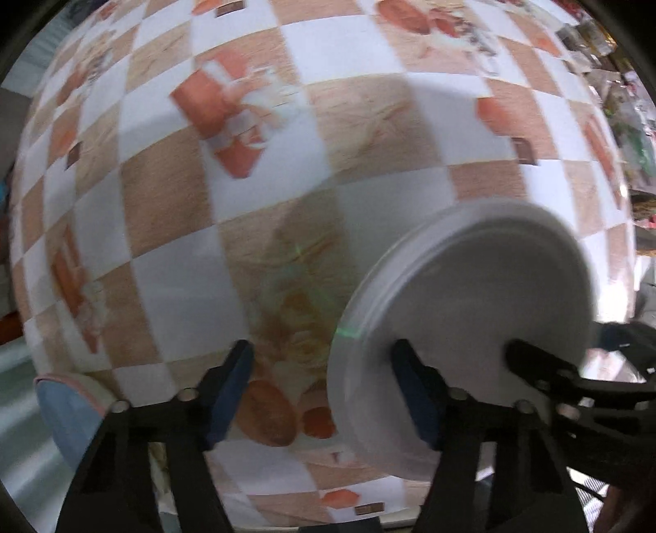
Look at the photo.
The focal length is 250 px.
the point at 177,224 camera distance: 12 cm
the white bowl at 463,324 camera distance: 12 cm
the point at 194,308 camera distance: 12 cm
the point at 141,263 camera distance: 12 cm
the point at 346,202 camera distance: 12 cm
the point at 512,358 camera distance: 10 cm
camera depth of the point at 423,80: 11 cm
